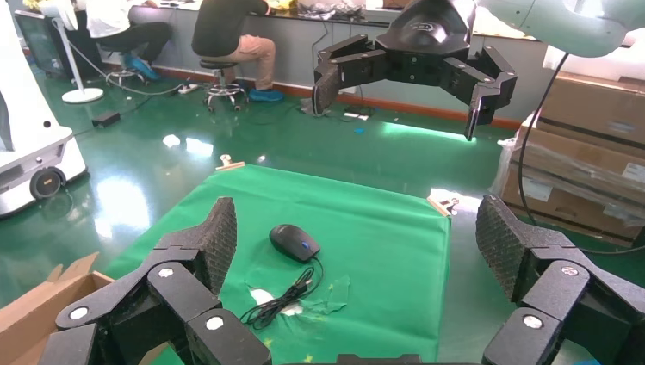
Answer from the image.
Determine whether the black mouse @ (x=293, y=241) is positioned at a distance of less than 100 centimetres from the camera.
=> Yes.
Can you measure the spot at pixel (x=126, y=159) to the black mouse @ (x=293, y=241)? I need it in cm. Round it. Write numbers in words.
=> Two hundred thirty-nine centimetres.
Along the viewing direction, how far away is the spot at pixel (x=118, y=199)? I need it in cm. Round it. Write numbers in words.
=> Two hundred twenty-eight centimetres.
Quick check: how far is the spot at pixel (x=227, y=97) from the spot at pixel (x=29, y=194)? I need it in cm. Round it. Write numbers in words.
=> One hundred eighty-eight centimetres.
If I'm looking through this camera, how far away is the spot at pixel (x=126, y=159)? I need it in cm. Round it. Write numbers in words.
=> Two hundred sixty-seven centimetres.
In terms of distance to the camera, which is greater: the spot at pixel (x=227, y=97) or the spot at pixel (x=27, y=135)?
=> The spot at pixel (x=227, y=97).
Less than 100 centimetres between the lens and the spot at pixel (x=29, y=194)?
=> No.
